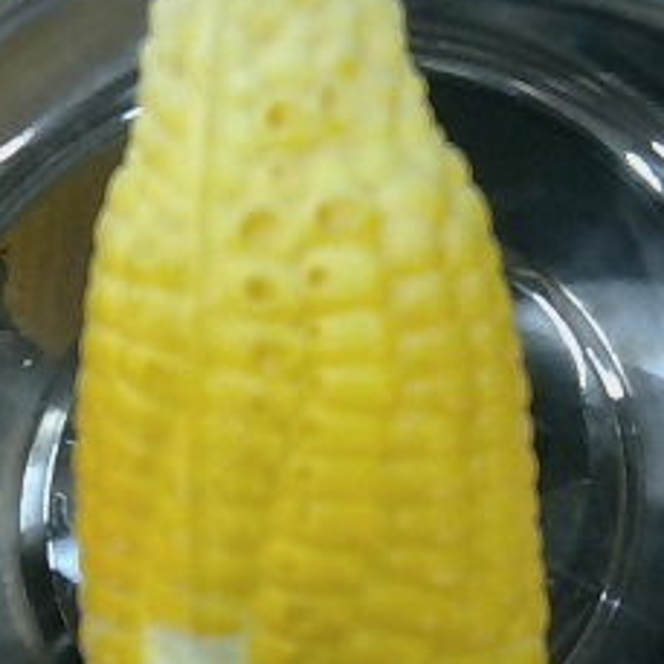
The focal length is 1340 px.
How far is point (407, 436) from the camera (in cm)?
12.6
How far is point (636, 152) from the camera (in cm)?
25.2
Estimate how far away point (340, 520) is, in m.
0.126
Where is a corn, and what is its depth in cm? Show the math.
Position in the image: (311, 529)
Opposite edges: (77, 462), (529, 450)
Size in pixels = sqrt((529 - 77)**2 + (462 - 450)**2) = 452 px
Physical size ~ 4.5 cm
Distance from the camera = focal length * physical size / size in pixels = 1340 * 4.5 / 452 = 13.3 cm
